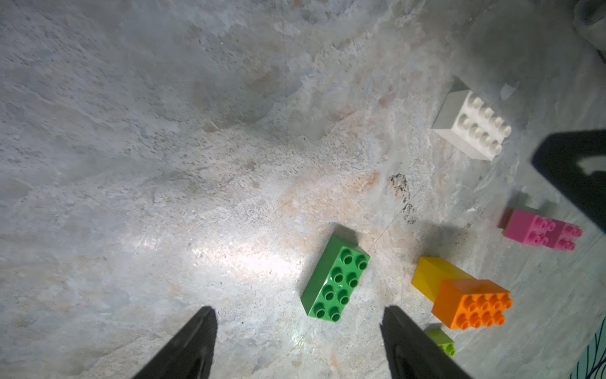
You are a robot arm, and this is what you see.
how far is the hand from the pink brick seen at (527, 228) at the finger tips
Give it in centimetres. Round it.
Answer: About 28 centimetres
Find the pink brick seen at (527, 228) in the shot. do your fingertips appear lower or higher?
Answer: Lower
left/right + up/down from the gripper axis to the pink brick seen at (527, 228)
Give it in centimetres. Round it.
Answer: Right: 25 centimetres / down: 5 centimetres
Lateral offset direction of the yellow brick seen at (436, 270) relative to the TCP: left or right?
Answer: Right
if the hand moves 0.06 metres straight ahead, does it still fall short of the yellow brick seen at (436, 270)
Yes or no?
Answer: Yes
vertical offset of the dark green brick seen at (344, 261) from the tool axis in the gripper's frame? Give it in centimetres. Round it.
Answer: Down: 3 centimetres
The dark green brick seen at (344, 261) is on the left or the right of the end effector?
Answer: Right
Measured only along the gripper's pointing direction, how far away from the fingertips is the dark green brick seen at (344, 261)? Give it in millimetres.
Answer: About 66 millimetres
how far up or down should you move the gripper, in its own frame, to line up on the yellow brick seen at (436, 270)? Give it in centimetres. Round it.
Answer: Down: 7 centimetres
